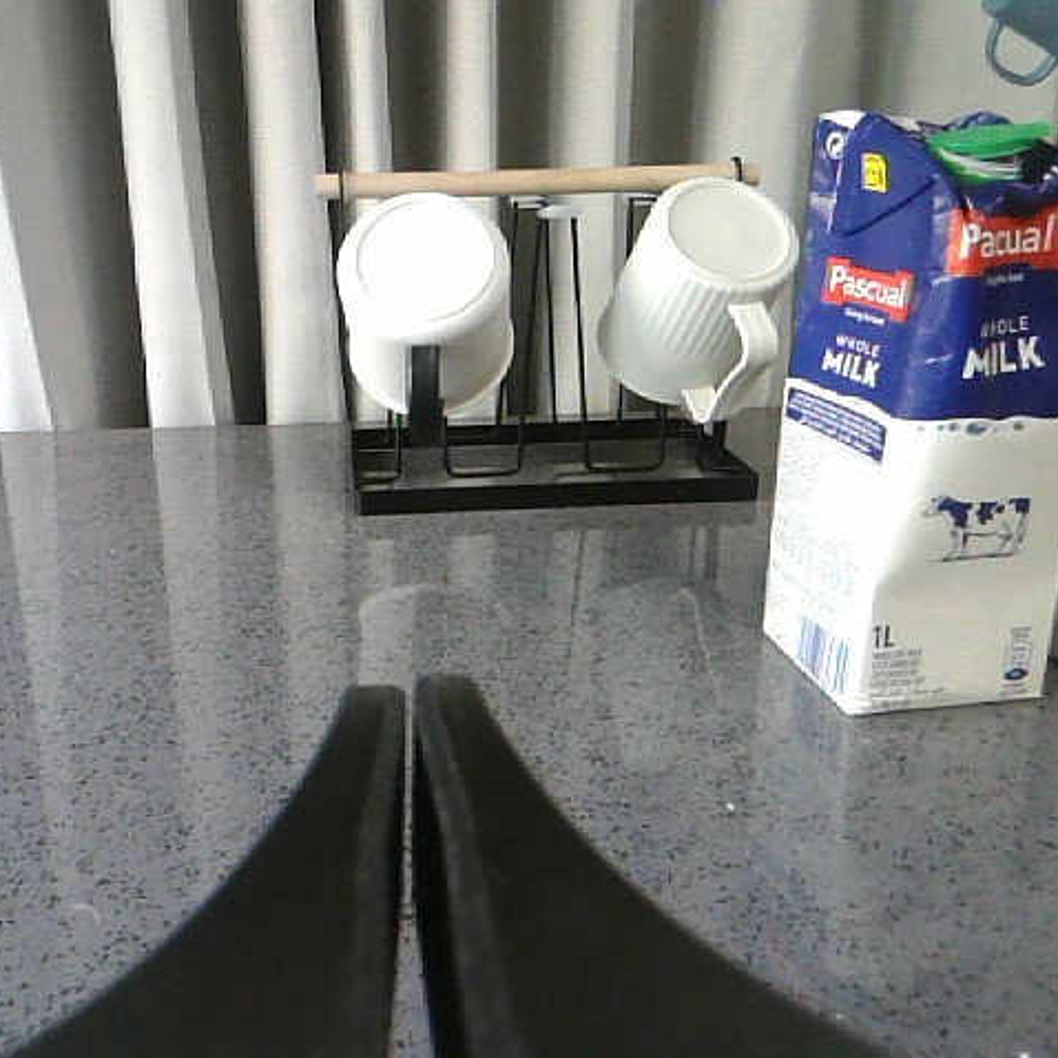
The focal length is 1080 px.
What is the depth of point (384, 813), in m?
0.09
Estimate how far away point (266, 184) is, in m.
0.73
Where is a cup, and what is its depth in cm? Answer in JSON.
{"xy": [687, 333], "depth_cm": 54.8}
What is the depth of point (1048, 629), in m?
0.38
